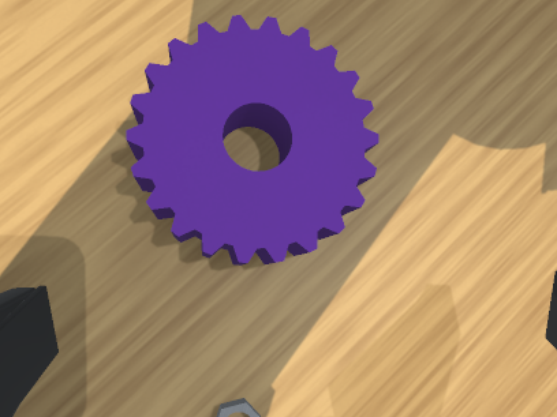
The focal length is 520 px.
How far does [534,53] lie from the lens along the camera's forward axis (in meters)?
0.14

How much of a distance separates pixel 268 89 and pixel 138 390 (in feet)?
0.24

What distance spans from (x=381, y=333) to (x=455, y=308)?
0.80 inches

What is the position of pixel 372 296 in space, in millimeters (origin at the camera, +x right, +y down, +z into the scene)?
(23, 22, 126)

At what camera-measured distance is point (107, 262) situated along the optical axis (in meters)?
0.12

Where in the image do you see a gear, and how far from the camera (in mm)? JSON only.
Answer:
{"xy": [270, 102], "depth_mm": 110}

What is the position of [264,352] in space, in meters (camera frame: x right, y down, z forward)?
(-0.003, 0.034, 0.120)

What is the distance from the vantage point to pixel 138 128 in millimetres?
105

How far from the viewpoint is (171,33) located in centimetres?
12.7

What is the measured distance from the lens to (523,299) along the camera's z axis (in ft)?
0.43

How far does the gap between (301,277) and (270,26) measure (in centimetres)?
5.7

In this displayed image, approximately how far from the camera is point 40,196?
0.386 feet

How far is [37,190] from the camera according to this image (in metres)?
0.12

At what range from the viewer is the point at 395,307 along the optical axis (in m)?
0.13

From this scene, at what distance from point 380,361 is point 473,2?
0.10m
